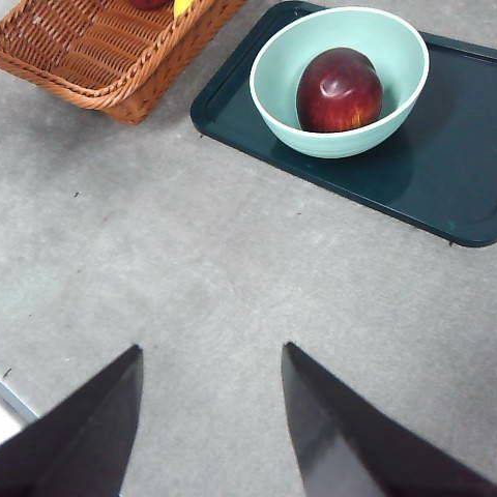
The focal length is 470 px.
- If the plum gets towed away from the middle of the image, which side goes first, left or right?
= right
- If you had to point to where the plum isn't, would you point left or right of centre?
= left
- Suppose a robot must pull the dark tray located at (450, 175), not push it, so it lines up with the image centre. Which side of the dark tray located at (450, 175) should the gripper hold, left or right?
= left
